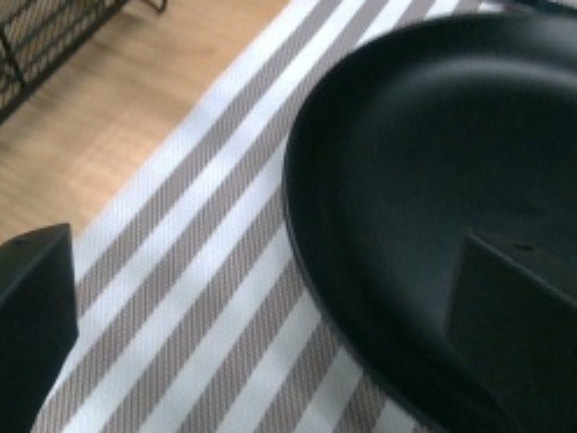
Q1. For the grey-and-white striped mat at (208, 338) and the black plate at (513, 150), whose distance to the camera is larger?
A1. The black plate

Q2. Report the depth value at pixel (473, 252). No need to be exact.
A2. 0.10 meters

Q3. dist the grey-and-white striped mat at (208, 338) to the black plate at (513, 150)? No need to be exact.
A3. 0.16 meters

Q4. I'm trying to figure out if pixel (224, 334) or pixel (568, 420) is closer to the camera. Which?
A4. Pixel (568, 420)

